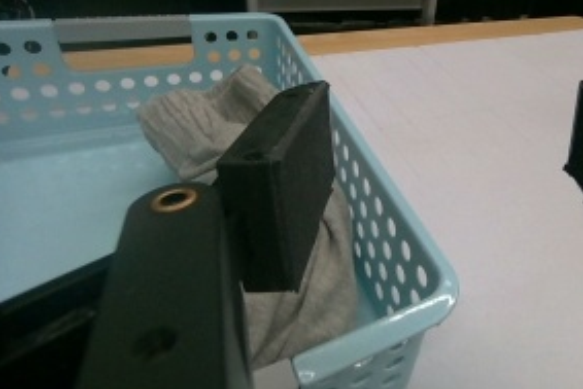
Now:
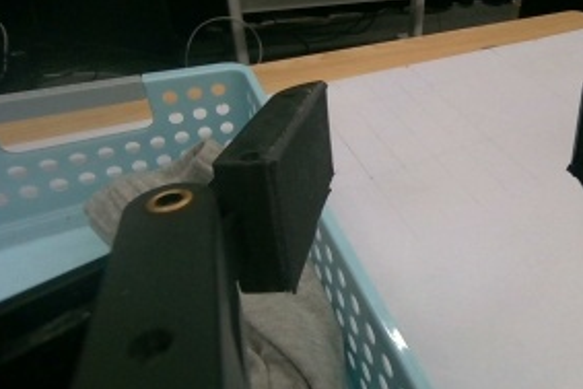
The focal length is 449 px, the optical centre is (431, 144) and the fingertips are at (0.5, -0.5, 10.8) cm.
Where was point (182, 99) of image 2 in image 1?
[221, 40]
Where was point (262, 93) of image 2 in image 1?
[296, 41]
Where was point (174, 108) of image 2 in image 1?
[213, 47]
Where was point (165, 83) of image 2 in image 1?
[209, 23]
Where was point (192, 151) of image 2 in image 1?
[229, 75]
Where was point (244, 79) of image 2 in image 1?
[277, 27]
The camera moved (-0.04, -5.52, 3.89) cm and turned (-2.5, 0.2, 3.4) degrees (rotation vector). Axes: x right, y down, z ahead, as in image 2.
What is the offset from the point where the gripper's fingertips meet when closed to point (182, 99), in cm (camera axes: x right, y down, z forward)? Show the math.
Match in image 1: (221, 40)
Lens distortion: small
Corrected for the turn = (221, 40) rotated by (2.5, -0.2, -3.4) degrees = (210, 32)
Shift in y = 32 - 99 = -67 px
Pixels from centre = 32 - 144 = -112 px
Depth = (focal length · move down - pixels from centre · move ahead) / shift = (449 · (-5.52) - (-112) · 3.89) / (-67) = (-2478.48 - (-435.68)) / (-67) = -2042.8 / (-67) = 30.5 cm
Right of the camera ≈ -17.1 cm
Down from the camera ≈ -3.1 cm
Offset = (right, down, depth) - fingertips = (-17.1, -3.1, 30.5) - (0.5, -0.5, 10.8) = (-17.6, -2.6, 19.7) cm
Is that point where the fingertips would close? no
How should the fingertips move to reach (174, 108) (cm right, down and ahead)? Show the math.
Match in image 1: (213, 47)
Lens distortion: small
Corrected for the turn = (213, 47) rotated by (2.5, -0.2, -3.4) degrees = (203, 39)
Shift in y = 39 - 108 = -69 px
Pixels from centre = 39 - 144 = -105 px
Depth = (focal length · move down - pixels from centre · move ahead) / shift = (449 · (-5.52) - (-105) · 3.89) / (-69) = (-2478.48 - (-408.45)) / (-69) = -2070.03 / (-69) = 30.0 cm
Right of the camera ≈ -17.3 cm
Down from the camera ≈ -2.5 cm
Offset = (right, down, depth) - fingertips = (-17.3, -2.5, 30.0) - (0.5, -0.5, 10.8) = (-17.8, -2.0, 19.2) cm
Is that point where the fingertips would close? no
